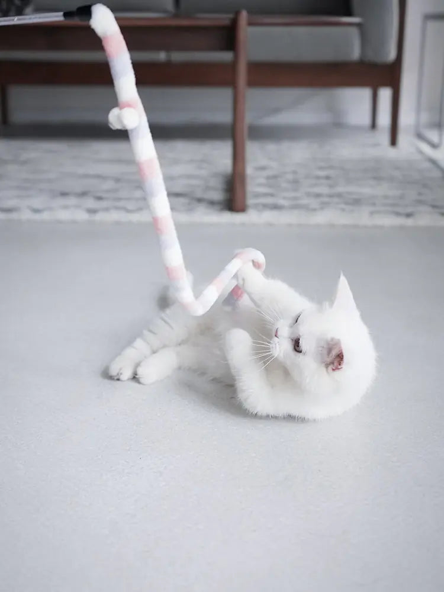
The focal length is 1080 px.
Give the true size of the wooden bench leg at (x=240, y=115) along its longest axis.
Along its longest axis, the wooden bench leg at (x=240, y=115) measures 0.46 metres.
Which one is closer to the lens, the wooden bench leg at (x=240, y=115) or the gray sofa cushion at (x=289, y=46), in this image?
Comparing the wooden bench leg at (x=240, y=115) with the gray sofa cushion at (x=289, y=46), the nearer to the camera is the wooden bench leg.
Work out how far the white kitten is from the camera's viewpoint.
The camera is separated from the white kitten by 1.55 metres.
